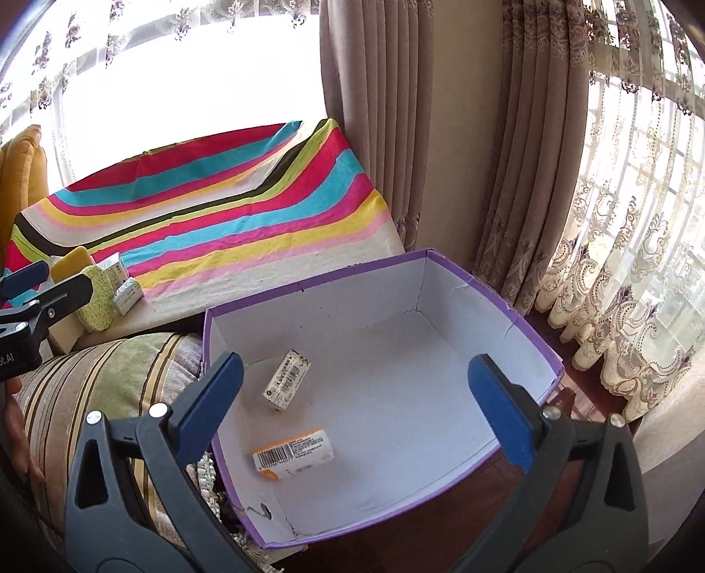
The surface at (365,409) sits 291 millimetres from the camera.
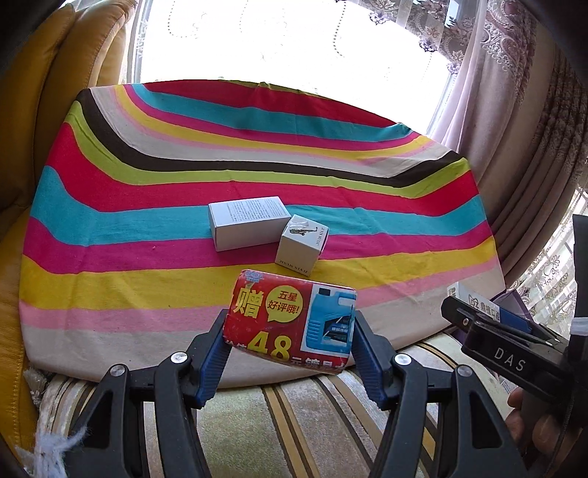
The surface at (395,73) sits 490 millimetres from the camera.
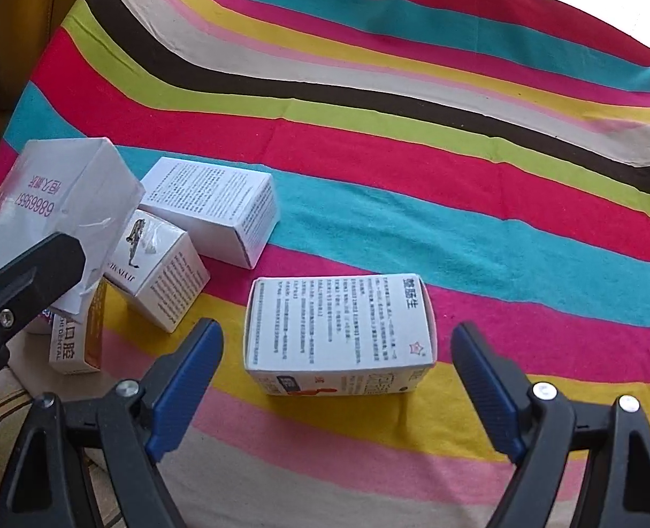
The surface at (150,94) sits 305 millimetres from the camera.
